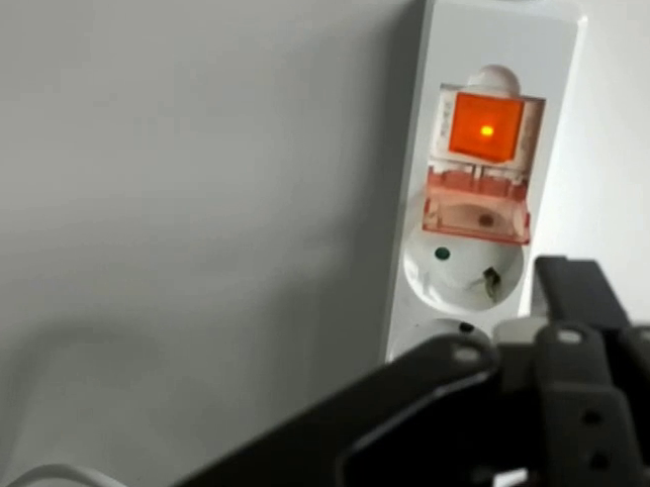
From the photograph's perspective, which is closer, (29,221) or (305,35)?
(305,35)

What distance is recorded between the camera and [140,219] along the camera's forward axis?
0.303 meters

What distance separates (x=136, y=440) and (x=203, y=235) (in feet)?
0.357

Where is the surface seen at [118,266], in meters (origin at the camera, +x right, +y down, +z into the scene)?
(-0.081, 0.009, 0.314)

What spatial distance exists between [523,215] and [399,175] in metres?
0.058

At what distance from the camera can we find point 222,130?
28.2cm

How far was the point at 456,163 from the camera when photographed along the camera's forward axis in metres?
0.235

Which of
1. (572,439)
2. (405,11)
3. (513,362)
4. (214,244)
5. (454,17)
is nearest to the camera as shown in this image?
(572,439)

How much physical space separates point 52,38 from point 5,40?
0.017 meters

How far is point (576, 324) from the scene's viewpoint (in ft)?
0.421

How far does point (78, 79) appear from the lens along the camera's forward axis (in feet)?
0.929

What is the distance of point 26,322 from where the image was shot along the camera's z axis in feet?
1.092

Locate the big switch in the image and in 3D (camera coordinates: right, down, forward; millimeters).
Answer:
(487,129), at (51, -36, 228)

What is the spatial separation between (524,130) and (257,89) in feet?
0.330

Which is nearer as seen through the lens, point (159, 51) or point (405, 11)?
point (405, 11)

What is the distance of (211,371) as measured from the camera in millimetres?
328

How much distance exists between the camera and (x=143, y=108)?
0.931ft

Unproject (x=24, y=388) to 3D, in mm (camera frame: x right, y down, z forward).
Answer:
(-128, 63, 347)
